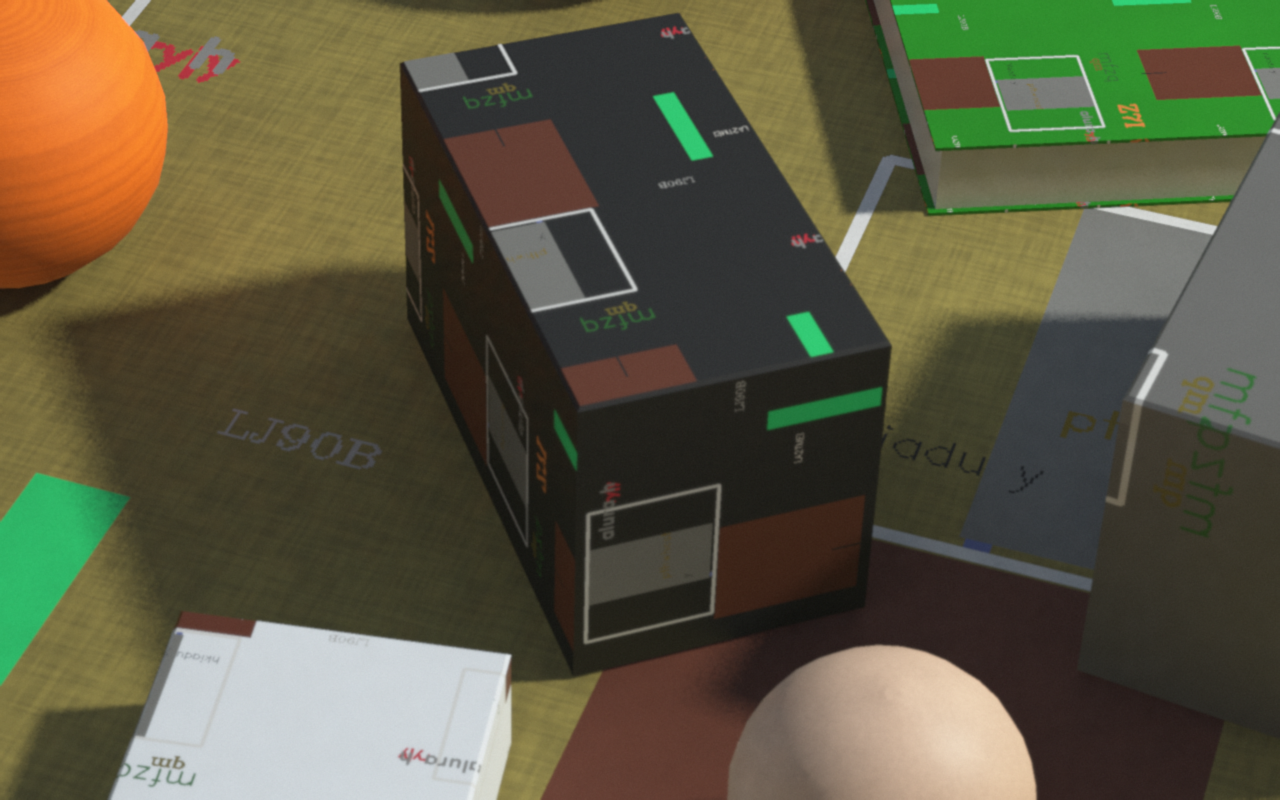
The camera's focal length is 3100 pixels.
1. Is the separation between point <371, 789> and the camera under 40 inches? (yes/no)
yes
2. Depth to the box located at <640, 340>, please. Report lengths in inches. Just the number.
23.6
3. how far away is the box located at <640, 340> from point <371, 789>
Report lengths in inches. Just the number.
4.0
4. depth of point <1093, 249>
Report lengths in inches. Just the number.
29.2
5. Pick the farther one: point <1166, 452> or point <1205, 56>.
point <1205, 56>
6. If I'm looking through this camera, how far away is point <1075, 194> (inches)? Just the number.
29.7
